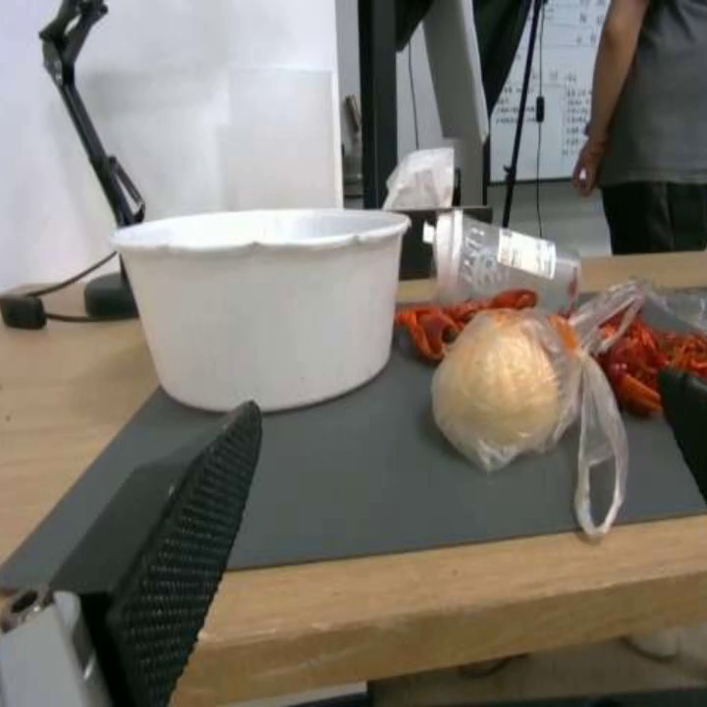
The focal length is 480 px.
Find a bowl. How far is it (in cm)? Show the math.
Pixel: (259, 304)
Opposite edges: (140, 312), (394, 308)
Apparent size = √((394 − 140)² + (312 − 308)²) = 254 px
Actual size ≈ 18.9 cm
Depth = focal length × actual size ÷ apparent size = 480 × 18.9 ÷ 254 = 35.7 cm
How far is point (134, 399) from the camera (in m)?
0.39
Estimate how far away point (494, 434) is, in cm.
28.5
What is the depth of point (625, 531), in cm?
24.7
